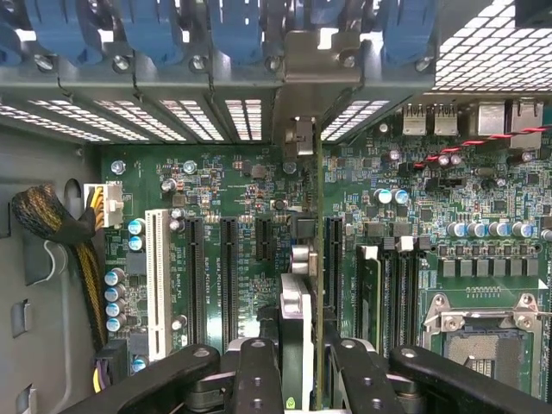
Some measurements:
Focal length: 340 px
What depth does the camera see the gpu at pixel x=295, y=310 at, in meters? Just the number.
0.125
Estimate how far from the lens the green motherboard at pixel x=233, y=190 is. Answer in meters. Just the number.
0.201
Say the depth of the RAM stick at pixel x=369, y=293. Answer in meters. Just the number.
0.188
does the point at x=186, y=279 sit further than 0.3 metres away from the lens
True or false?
False
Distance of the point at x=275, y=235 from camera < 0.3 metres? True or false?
True
